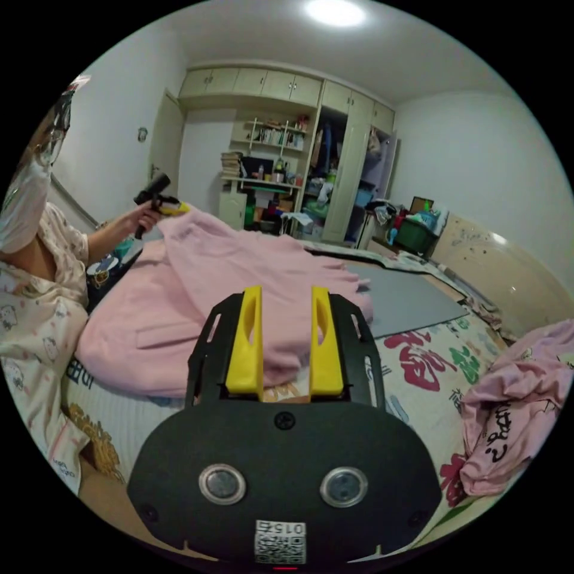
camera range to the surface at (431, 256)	5.8 ft
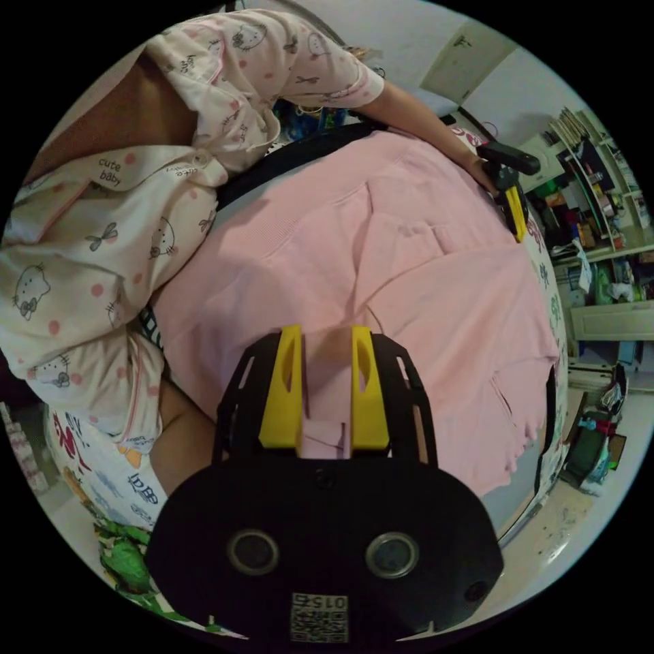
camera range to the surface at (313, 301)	0.8 ft
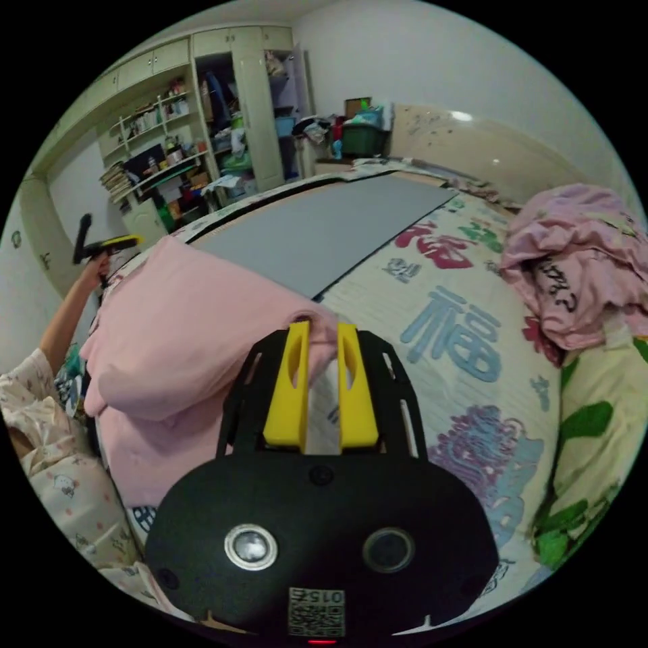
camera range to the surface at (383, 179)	3.3 ft
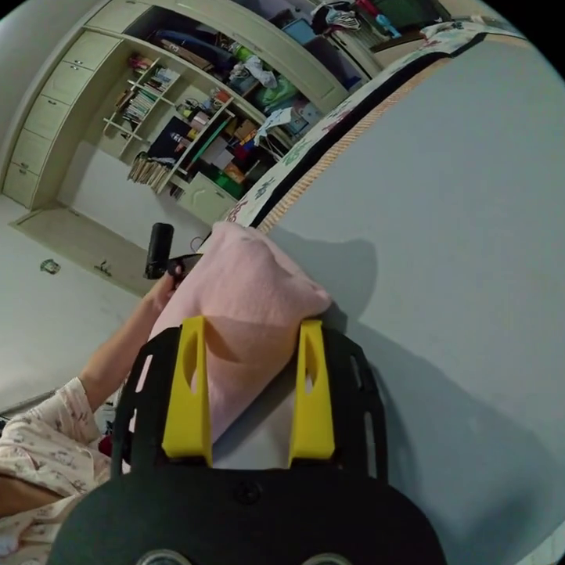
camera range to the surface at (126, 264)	8.7 ft
